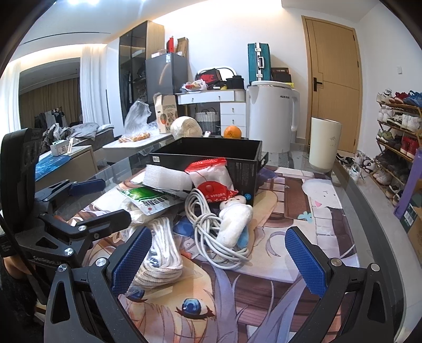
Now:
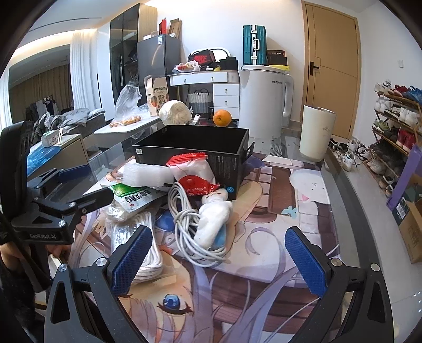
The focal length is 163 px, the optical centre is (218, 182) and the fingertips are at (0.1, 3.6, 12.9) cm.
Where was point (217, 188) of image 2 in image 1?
[235, 195]
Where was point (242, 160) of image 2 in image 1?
[258, 169]
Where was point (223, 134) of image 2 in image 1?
[238, 144]
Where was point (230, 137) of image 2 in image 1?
[245, 147]
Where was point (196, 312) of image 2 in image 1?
[219, 316]
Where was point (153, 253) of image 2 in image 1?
[173, 255]
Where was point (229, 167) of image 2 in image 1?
[247, 173]
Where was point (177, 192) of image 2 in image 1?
[196, 198]
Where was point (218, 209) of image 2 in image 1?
[241, 210]
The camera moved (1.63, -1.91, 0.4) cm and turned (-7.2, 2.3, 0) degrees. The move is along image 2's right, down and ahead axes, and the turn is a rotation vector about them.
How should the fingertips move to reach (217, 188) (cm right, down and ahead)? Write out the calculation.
In image 1: (235, 195)
Lens distortion: small
With the camera's turn undone = (235, 195) rotated by (7.2, -2.3, 0) degrees = (228, 174)
Parallax in y = 174 - 188 = -14 px
Pixels from centre = 174 - 182 = -8 px
Depth = (focal length * move down - pixels from centre * move ahead) / parallax = (163 * (-1.91) - (-8) * 0.4) / (-14) = (-311.33 - (-3.2)) / (-14) = -308.13 / (-14) = 22.0 cm
Right of the camera = (x - centre x) * depth / focal length = (217 - 218) * 22.0 / 163 = -0.1 cm
Down from the camera = (y - centre y) * depth / focal length = (188 - 182) * 22.0 / 163 = 0.8 cm
Offset = (right, down, depth) - fingertips = (-0.1, 0.8, 22.0) - (0.1, 3.6, 12.9) = (-0.2, -2.8, 9.1) cm
Is that point where the fingertips would close? no
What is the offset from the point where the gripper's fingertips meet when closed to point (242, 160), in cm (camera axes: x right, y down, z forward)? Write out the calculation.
In image 1: (258, 169)
Lens distortion: small
With the camera's turn undone = (258, 169) rotated by (7.2, -2.3, 0) degrees = (252, 148)
Parallax in y = 148 - 160 = -12 px
Pixels from centre = 148 - 182 = -34 px
Depth = (focal length * move down - pixels from centre * move ahead) / parallax = (163 * (-1.91) - (-34) * 0.4) / (-12) = (-311.33 - (-13.6)) / (-12) = -297.73 / (-12) = 24.8 cm
Right of the camera = (x - centre x) * depth / focal length = (242 - 218) * 24.8 / 163 = 3.7 cm
Down from the camera = (y - centre y) * depth / focal length = (160 - 182) * 24.8 / 163 = -3.3 cm
Offset = (right, down, depth) - fingertips = (3.7, -3.3, 24.8) - (0.1, 3.6, 12.9) = (3.6, -6.9, 11.9) cm
Is that point where the fingertips would close? no
